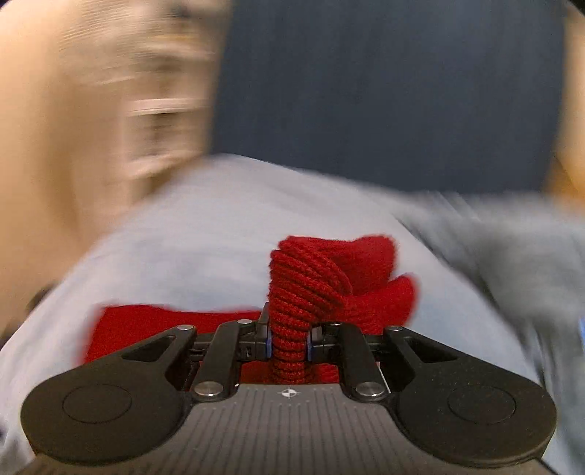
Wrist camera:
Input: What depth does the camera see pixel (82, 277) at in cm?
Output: Approx. 39 centimetres
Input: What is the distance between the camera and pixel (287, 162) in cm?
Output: Approx. 126 centimetres
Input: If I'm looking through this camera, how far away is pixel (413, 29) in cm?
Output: Approx. 83 centimetres
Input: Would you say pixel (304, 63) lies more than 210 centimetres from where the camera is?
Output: No
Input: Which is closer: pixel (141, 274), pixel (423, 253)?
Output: Pixel (141, 274)
